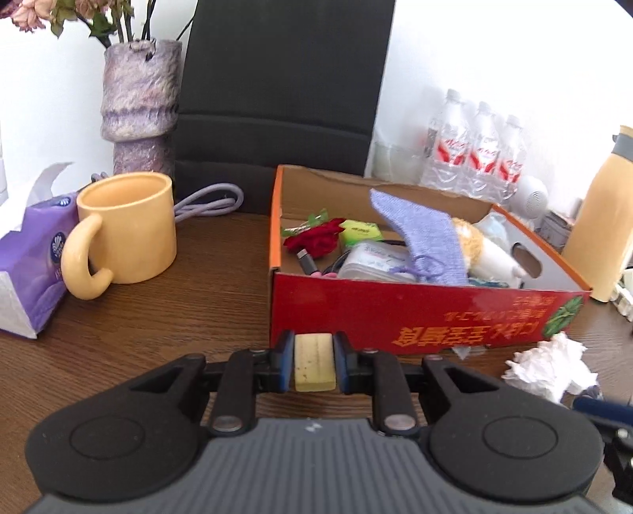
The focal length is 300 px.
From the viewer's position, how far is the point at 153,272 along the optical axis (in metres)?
0.24

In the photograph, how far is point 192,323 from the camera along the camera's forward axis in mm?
209

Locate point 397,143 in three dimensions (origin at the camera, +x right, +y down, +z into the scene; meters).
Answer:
(0.138, -0.201, 0.451)

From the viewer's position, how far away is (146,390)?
70mm

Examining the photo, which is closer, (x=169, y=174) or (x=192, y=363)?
(x=192, y=363)

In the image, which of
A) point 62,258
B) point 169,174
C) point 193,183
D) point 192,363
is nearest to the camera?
point 192,363

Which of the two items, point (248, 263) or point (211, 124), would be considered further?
point (211, 124)

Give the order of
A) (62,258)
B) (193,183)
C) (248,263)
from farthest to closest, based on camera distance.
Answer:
(193,183) > (248,263) > (62,258)

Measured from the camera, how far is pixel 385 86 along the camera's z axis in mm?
399

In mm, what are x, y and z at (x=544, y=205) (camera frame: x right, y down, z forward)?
(426, -109, 419)

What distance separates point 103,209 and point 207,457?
21.7cm

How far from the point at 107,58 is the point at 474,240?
0.54m

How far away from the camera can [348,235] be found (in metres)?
0.29

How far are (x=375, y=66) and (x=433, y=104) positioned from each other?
6.89 inches

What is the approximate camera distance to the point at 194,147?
0.35 m

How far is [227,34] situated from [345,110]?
183mm

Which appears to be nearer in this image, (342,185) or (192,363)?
(192,363)

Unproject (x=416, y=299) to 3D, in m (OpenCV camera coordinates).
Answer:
(0.063, 0.021, 0.174)

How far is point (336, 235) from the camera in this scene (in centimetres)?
29.0

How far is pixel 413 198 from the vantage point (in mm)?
363

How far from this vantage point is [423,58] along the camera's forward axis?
0.37m

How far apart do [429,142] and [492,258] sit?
0.23 m

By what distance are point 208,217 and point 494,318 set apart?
0.34m
